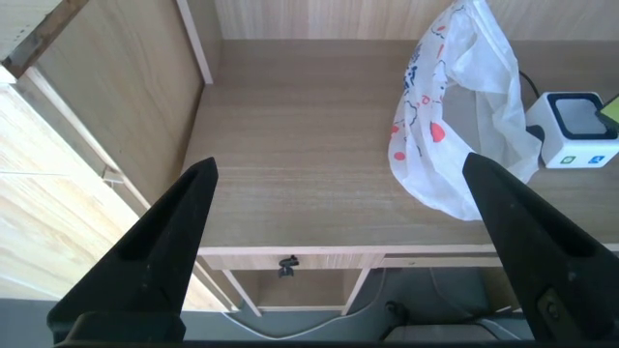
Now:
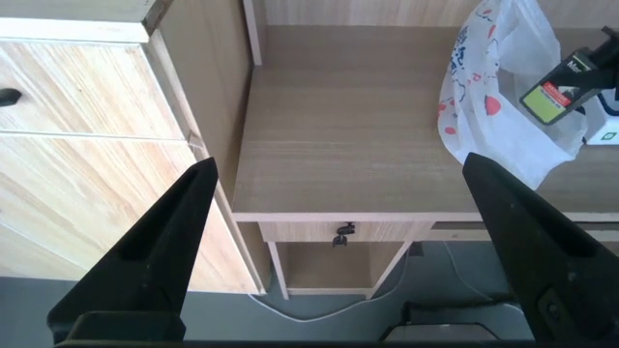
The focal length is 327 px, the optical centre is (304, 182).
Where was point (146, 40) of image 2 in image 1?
[13, 80]
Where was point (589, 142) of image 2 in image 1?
[548, 166]
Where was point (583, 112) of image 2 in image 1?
[541, 135]
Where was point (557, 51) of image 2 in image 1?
[516, 69]
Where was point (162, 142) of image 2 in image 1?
[75, 178]
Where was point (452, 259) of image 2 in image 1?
[430, 273]
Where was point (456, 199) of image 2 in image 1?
[406, 230]
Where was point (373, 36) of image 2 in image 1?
[333, 50]
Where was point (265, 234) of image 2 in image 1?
[212, 264]
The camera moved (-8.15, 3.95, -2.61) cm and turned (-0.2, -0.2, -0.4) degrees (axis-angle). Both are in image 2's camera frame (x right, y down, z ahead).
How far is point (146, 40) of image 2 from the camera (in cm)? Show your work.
Match in image 1: (13, 80)
Lens distortion: small
With the camera's turn undone = (13, 80) rotated by (0.2, 0.2, 0.4) degrees = (15, 77)
Parallax in x = 15 - 146 = -131 px
Pixels from centre = 15 - 304 = -289 px
Depth = (focal length × move right - pixels from centre × move ahead) / parallax = (327 × (-8.15) - (-289) × (-2.61)) / (-131) = (-2665.05 - 754.29) / (-131) = -3419.34 / (-131) = 26.1 cm
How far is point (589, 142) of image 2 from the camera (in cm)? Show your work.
Match in image 1: (548, 166)
Lens distortion: small
With the camera's turn undone = (548, 166) rotated by (0.2, 0.2, 0.4) degrees = (550, 167)
Parallax in x = 550 - 589 = -39 px
Pixels from centre = 550 - 304 = 246 px
Depth = (focal length × move right - pixels from centre × move ahead) / parallax = (327 × (-8.15) - 246 × (-2.61)) / (-39) = (-2665.05 - (-642.06)) / (-39) = -2022.99 / (-39) = 51.9 cm
